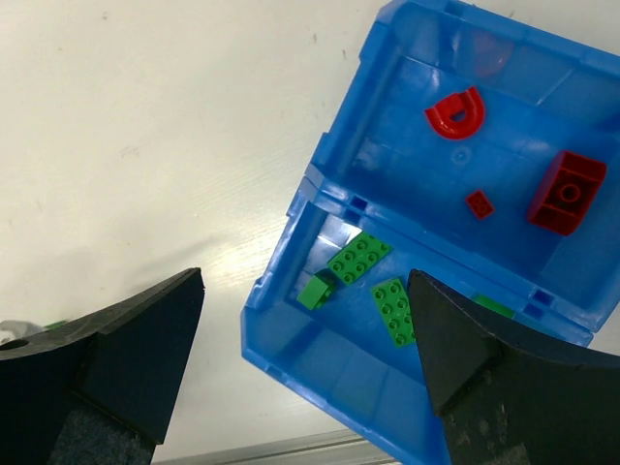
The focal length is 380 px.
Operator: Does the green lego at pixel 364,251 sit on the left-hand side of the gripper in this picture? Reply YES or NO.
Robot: NO.
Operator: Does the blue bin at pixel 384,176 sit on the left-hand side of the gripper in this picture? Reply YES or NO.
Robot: NO.
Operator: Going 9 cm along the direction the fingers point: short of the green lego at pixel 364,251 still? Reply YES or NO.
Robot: YES.
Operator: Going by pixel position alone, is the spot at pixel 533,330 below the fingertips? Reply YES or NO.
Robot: YES.
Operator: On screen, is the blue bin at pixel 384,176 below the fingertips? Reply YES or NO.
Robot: NO.
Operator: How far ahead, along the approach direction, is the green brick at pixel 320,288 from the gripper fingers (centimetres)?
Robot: About 11.2 cm.
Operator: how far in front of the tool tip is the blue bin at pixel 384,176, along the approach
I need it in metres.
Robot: About 0.199 m.
